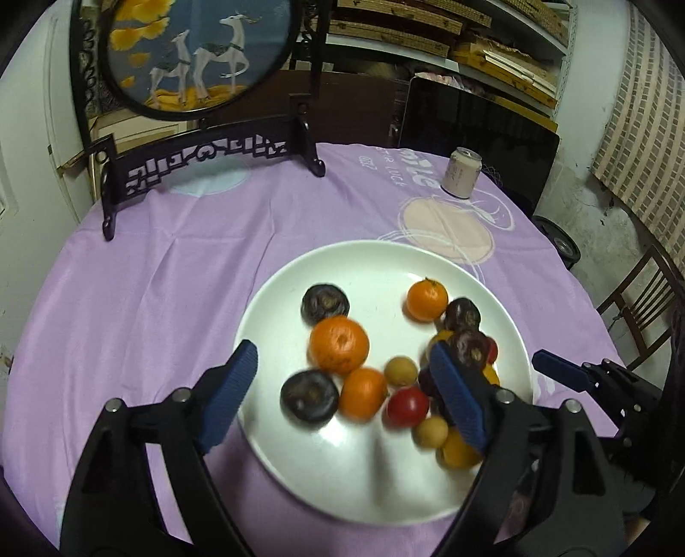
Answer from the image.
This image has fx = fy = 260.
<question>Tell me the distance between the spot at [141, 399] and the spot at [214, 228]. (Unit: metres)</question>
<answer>0.227 metres</answer>
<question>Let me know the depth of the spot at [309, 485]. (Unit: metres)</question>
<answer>0.121 metres</answer>
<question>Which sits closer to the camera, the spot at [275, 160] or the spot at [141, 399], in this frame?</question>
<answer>the spot at [141, 399]</answer>
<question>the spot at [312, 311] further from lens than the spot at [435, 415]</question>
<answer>yes</answer>
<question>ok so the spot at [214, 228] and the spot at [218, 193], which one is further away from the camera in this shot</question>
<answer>the spot at [218, 193]</answer>
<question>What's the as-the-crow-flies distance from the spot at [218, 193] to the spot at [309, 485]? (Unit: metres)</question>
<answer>0.397 metres</answer>
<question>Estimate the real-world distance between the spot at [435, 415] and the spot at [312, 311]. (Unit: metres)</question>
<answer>0.130 metres</answer>
